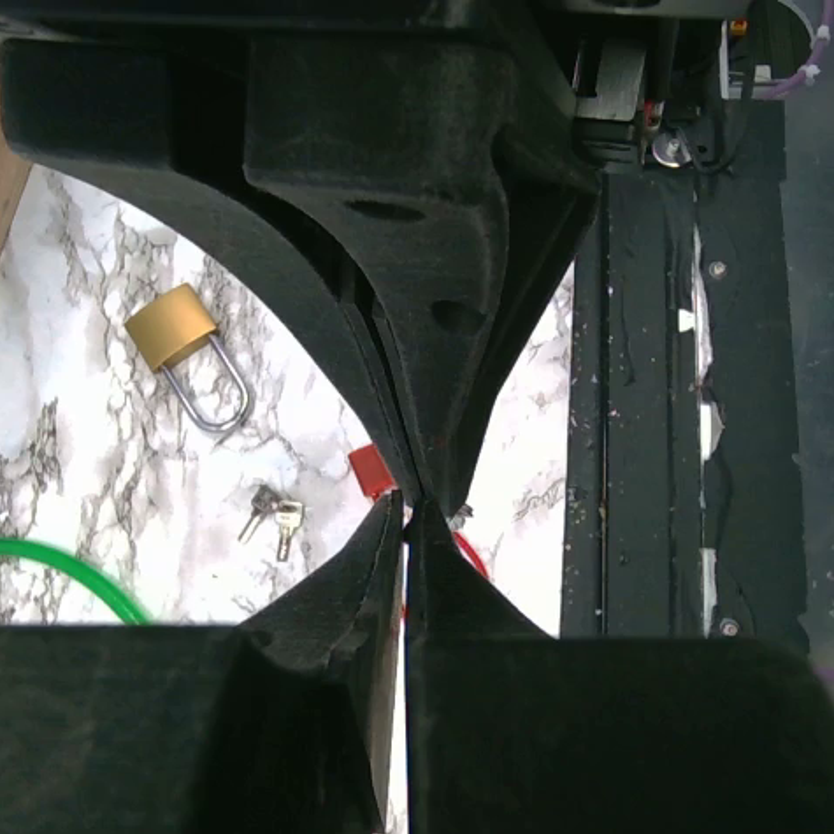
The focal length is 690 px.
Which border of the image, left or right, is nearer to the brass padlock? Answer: left
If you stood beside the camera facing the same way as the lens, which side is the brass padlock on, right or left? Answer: left
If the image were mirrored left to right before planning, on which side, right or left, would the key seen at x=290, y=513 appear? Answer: right
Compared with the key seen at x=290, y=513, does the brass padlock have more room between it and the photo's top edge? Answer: no
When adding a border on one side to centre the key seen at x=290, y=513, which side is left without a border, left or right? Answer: right
